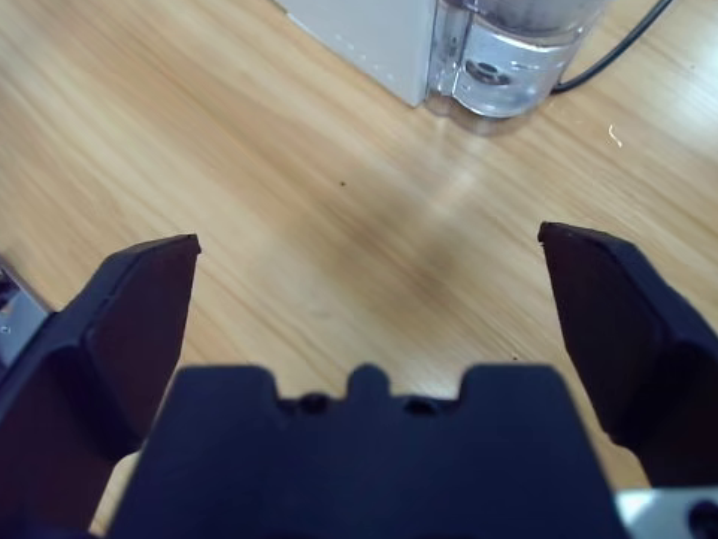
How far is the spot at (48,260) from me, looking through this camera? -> 0.311 meters
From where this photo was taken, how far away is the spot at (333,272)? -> 0.295 meters
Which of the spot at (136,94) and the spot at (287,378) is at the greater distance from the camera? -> the spot at (136,94)
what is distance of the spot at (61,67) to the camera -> 0.340 meters
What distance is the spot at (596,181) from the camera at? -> 0.294 meters
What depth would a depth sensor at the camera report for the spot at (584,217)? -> 0.290 meters
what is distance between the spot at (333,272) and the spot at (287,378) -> 0.074 meters
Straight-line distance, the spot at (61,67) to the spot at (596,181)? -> 0.403 meters
